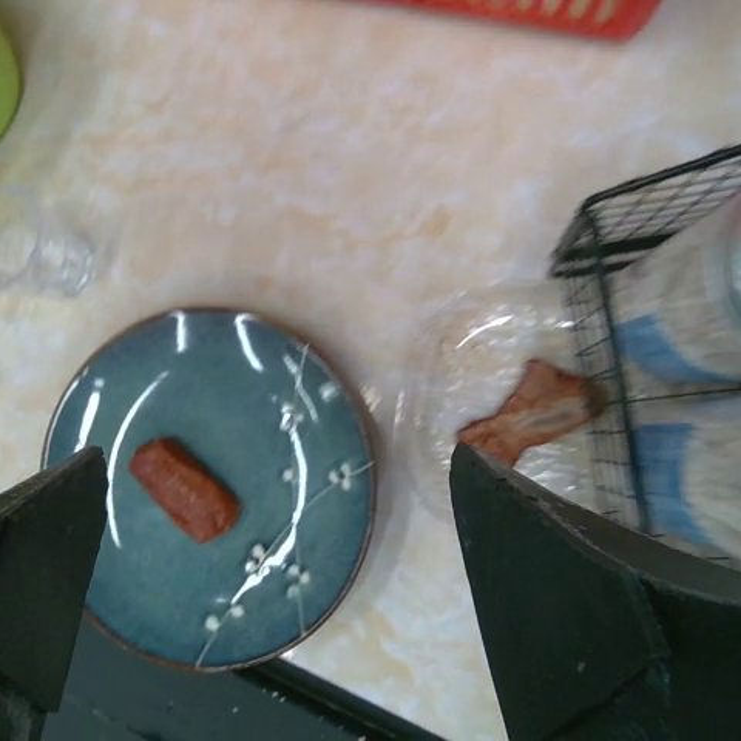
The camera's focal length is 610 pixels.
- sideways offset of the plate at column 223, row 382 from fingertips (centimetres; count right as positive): -4
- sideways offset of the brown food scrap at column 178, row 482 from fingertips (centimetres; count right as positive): -7
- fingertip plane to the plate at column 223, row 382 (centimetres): 16
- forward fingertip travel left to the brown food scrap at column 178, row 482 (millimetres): 102
